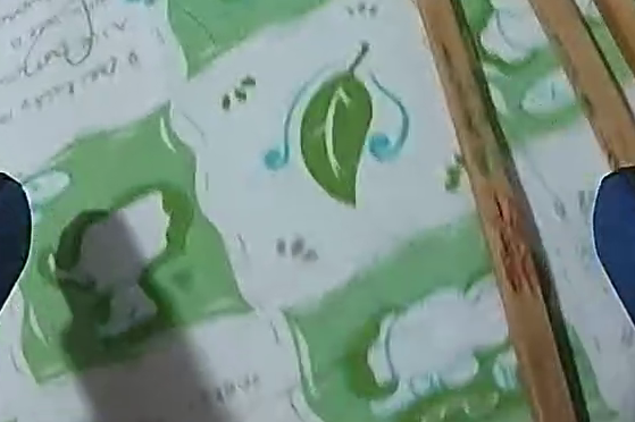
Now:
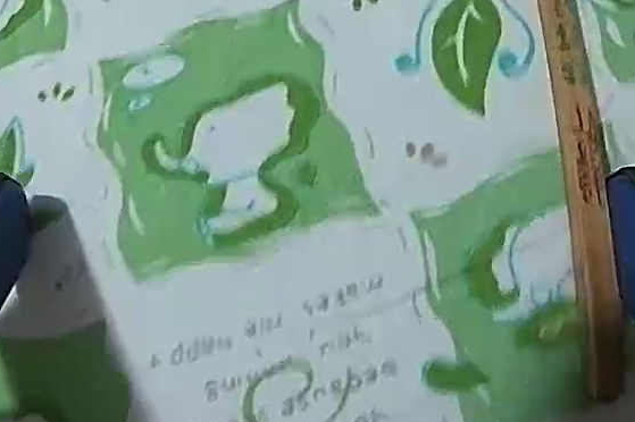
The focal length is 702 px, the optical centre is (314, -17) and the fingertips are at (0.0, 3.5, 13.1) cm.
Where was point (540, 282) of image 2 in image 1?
[420, 371]
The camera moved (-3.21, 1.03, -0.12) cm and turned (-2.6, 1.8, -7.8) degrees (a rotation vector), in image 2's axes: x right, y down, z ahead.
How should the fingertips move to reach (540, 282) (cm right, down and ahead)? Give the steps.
Same point in image 1: (420, 371)
Lens distortion: too large to triangulate
Estimated depth: about 10.4 cm
Right of the camera: about 3.7 cm
Down from the camera: about 4.9 cm
Offset = (right, down, depth) - fingertips = (3.7, 4.9, 10.4) - (0.0, 3.5, 13.1) = (3.7, 1.4, -2.7) cm
Would closing now pinch that exact spot? maybe
